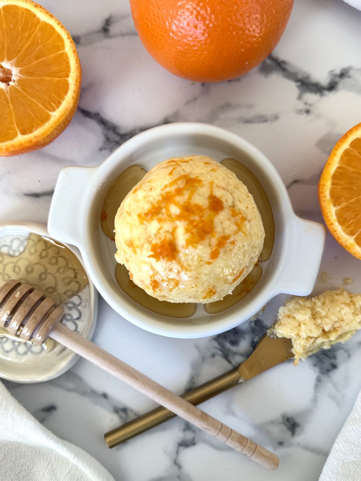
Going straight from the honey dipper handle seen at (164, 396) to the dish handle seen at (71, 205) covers 106 mm.
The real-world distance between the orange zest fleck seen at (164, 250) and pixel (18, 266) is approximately 107 mm.
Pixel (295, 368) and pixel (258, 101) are 150 mm apart.
